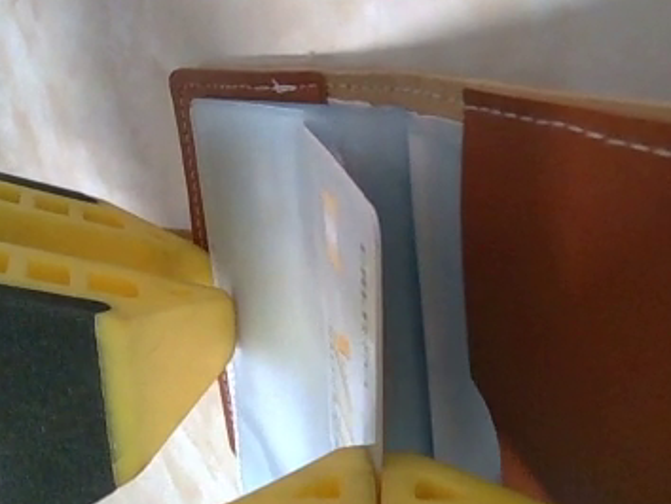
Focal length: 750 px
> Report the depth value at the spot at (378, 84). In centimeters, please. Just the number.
12.3
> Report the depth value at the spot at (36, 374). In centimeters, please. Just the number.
12.8
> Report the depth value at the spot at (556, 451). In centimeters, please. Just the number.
10.1
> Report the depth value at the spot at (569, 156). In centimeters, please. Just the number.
8.8
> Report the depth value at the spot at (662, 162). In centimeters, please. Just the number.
7.8
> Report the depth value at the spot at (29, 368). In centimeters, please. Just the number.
12.7
